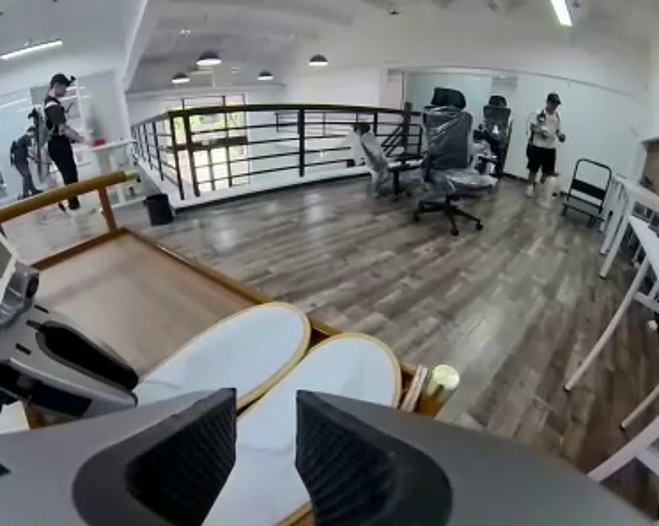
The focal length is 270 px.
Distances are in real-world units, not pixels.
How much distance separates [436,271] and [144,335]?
5.770ft

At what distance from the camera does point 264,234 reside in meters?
2.05

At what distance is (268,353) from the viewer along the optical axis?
0.26m

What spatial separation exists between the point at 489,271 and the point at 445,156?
3.875 ft

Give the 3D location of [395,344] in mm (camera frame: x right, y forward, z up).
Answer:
(304, 1187, -362)

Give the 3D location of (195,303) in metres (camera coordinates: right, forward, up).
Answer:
(-0.178, 0.326, -0.056)

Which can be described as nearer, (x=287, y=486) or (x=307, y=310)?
(x=287, y=486)

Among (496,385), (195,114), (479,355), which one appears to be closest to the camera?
(496,385)

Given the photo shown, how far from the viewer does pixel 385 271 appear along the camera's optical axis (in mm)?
1705

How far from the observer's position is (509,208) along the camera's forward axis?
3249 millimetres

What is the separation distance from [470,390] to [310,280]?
97.7 centimetres

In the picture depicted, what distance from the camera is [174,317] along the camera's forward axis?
300mm

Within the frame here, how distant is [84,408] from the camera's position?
12.1 cm

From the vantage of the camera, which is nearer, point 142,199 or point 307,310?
point 307,310

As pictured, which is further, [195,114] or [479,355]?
[195,114]

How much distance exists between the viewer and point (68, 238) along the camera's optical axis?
5.922ft

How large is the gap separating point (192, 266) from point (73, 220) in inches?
129.61

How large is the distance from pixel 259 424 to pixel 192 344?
124 millimetres

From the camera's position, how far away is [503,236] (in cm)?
238.8

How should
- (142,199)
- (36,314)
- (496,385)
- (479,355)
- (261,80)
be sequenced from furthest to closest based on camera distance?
(261,80) → (142,199) → (479,355) → (496,385) → (36,314)

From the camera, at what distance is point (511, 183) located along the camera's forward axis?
4.71 meters

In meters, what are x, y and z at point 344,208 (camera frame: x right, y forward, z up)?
(0.159, 2.687, 0.551)

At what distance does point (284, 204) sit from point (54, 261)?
2411 mm
